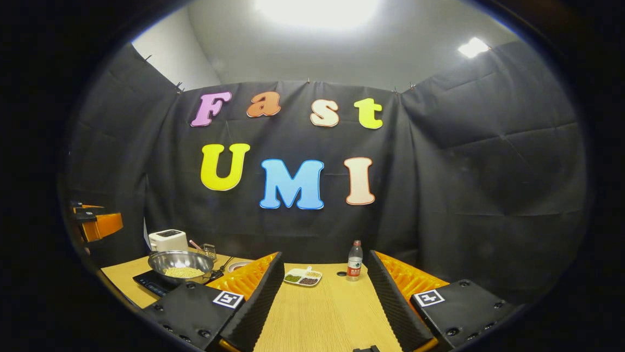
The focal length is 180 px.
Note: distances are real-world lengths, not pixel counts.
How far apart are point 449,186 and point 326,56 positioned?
193.8cm

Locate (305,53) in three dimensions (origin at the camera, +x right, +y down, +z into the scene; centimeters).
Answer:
(-11.4, -163.0, 157.1)

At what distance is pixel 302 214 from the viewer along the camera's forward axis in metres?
0.935

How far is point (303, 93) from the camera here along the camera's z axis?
3.674 feet

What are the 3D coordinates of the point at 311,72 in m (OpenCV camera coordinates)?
(-0.036, -1.474, 1.839)

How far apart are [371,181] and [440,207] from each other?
1.429 feet

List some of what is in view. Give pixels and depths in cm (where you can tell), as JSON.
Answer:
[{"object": "pot", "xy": [180, 264]}, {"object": "red label", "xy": [355, 261], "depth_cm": 63.7}]

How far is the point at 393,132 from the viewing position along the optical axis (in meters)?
1.051

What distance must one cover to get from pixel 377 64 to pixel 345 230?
1964 mm

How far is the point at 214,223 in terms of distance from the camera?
2.924 feet

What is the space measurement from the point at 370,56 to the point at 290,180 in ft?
5.849

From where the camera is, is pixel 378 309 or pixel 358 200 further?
pixel 358 200

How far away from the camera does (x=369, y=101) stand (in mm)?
1130

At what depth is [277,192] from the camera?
96.1cm

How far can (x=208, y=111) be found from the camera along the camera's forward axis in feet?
3.437

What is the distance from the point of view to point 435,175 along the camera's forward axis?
75.0cm

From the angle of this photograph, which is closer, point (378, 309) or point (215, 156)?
point (378, 309)

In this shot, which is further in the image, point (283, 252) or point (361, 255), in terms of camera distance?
point (283, 252)
